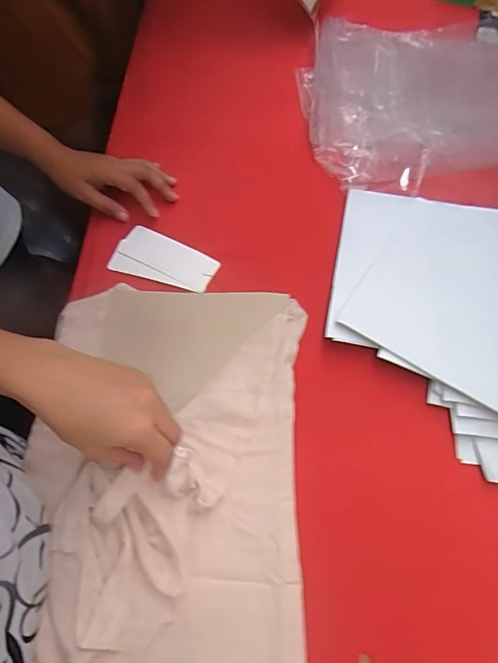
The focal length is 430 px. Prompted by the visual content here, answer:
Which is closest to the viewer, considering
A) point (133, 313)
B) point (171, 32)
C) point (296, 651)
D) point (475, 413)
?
point (296, 651)

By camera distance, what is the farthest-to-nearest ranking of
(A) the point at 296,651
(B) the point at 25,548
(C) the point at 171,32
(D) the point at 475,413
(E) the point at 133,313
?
(C) the point at 171,32, (E) the point at 133,313, (D) the point at 475,413, (A) the point at 296,651, (B) the point at 25,548

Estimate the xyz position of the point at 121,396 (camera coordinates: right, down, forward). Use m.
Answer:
(-0.093, 0.047, 0.314)

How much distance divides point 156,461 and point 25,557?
110mm

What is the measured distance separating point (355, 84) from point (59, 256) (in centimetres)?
104.0

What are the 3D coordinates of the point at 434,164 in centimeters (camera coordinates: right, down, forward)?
(24.8, -22.3, 57.5)

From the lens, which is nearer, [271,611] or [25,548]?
[25,548]

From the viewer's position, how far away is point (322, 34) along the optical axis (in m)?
0.678

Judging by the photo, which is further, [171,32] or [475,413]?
[171,32]

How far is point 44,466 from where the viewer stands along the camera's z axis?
41.1 centimetres

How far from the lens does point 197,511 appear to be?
0.382 m

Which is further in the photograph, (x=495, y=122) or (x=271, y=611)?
(x=495, y=122)

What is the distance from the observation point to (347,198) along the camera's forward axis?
0.529 m

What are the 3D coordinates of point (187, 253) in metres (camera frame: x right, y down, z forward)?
(-0.074, -0.094, 0.519)

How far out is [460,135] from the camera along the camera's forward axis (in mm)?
581

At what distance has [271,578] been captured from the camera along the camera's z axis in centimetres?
36.4

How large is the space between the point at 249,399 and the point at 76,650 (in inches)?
9.44

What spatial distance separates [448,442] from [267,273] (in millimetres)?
262

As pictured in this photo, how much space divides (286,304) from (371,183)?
226mm

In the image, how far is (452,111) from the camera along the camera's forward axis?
1.924ft

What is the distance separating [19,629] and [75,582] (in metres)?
0.058

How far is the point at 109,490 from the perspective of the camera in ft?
1.180

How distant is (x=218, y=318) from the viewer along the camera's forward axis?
1.625 feet
